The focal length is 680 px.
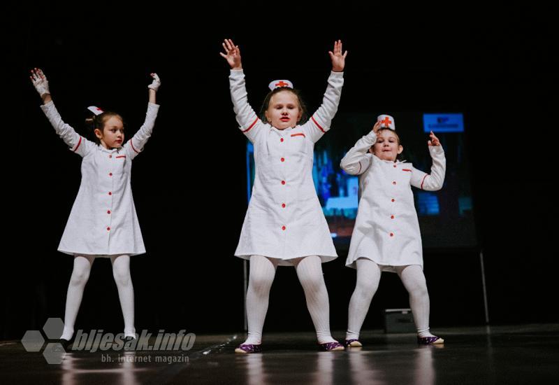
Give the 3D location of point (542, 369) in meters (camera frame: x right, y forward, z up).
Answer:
(0.62, 1.61, -0.42)

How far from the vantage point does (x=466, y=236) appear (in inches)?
221

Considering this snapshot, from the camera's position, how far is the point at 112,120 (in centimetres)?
354

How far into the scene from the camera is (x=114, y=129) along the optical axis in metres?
3.54

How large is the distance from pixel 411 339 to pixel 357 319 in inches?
23.4

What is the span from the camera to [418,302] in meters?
3.03

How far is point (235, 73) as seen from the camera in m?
2.73

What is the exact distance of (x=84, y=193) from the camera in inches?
137

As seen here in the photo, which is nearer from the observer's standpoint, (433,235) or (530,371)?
(530,371)

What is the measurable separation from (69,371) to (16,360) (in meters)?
0.58

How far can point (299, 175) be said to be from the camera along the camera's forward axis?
8.94 ft

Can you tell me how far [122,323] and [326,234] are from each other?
11.1 ft

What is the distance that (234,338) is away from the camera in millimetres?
4062

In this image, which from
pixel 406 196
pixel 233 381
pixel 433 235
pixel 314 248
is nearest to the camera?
pixel 233 381

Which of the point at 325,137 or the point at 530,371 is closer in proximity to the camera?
the point at 530,371

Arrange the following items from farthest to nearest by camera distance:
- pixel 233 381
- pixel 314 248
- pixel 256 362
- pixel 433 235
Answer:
pixel 433 235 > pixel 314 248 > pixel 256 362 > pixel 233 381

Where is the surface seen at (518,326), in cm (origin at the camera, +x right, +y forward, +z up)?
(165, 470, -92)

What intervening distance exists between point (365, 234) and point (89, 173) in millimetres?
1456

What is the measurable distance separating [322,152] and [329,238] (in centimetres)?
301

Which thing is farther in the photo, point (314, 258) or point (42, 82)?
point (42, 82)

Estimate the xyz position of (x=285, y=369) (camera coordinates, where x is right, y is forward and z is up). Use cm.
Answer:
(2, 180, -47)

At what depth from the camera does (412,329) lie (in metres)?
4.61

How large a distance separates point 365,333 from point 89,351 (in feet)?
7.54
